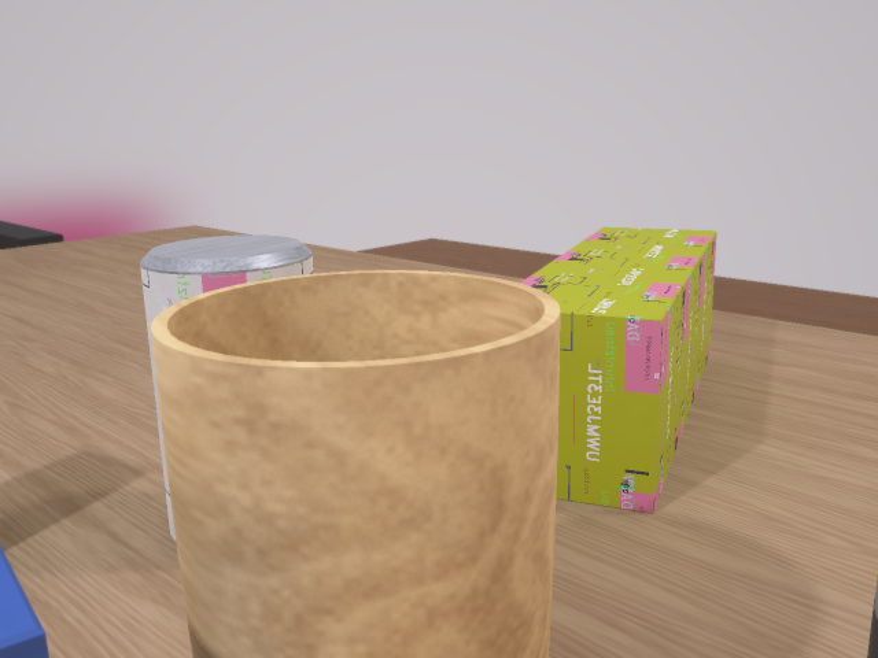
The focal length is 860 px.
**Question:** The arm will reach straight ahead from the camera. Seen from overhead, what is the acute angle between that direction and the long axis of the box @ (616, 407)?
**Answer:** 22°.

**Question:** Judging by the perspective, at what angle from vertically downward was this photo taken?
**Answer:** 75°.

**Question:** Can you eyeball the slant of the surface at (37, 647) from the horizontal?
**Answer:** 90°.

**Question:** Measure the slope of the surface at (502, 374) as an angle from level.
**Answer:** 90°.

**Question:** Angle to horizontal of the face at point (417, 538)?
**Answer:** 89°.

